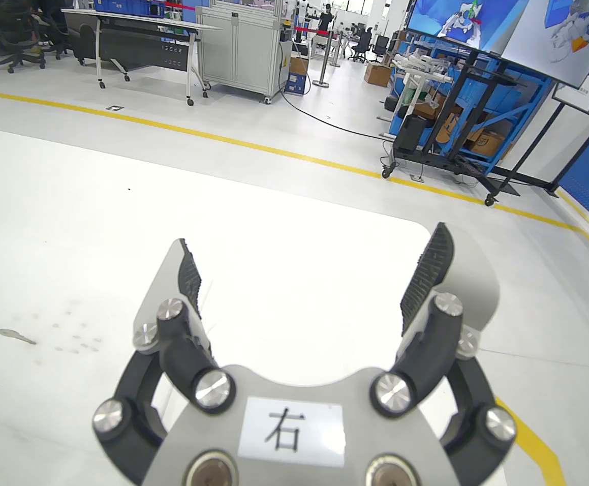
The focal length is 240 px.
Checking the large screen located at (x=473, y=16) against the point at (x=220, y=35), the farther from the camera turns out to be the point at (x=220, y=35).
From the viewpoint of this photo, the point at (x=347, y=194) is 6 ft away.
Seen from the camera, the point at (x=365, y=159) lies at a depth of 7 ft.
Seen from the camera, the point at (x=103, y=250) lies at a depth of 1 ft.
